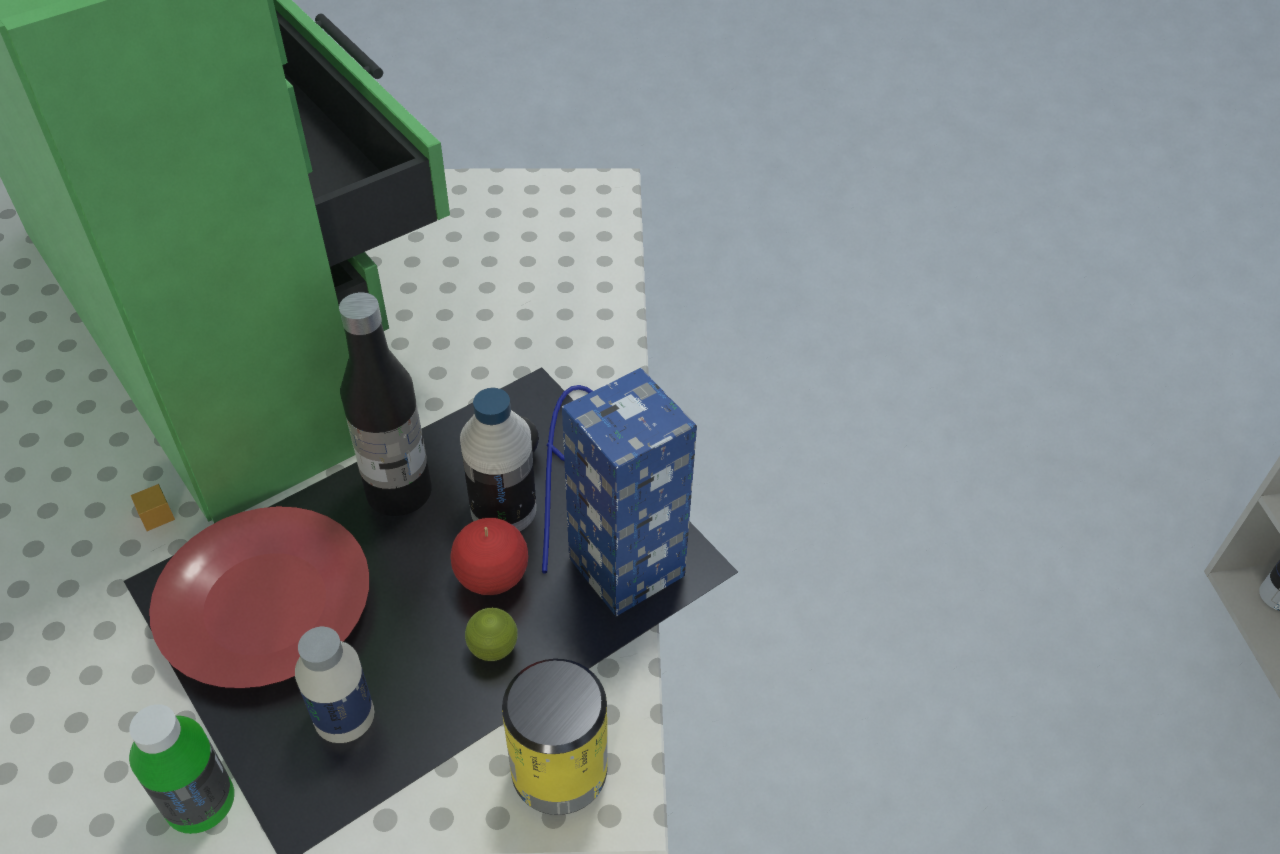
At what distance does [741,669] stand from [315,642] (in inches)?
44.73

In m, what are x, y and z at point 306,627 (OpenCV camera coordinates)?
(-0.278, 0.167, 1.001)

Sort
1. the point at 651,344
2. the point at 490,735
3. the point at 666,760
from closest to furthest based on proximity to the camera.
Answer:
the point at 490,735 < the point at 666,760 < the point at 651,344

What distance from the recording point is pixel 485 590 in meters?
1.00

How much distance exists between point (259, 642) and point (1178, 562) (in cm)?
164.0

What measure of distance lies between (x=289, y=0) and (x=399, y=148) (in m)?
0.24

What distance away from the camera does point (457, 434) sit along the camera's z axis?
3.768ft

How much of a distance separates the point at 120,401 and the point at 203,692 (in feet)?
1.15

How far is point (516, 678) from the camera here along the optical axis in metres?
0.86

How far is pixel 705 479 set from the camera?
2.17 metres

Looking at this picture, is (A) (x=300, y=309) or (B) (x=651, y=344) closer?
(A) (x=300, y=309)

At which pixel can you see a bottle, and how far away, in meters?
(382,414), 0.982 meters

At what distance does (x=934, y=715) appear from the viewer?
6.119 feet

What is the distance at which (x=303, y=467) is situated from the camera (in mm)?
1098

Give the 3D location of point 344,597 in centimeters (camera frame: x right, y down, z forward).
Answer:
(-24.9, 14.4, 101.2)

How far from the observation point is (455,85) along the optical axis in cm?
296.9

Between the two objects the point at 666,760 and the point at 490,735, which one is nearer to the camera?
the point at 490,735

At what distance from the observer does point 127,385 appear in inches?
44.62
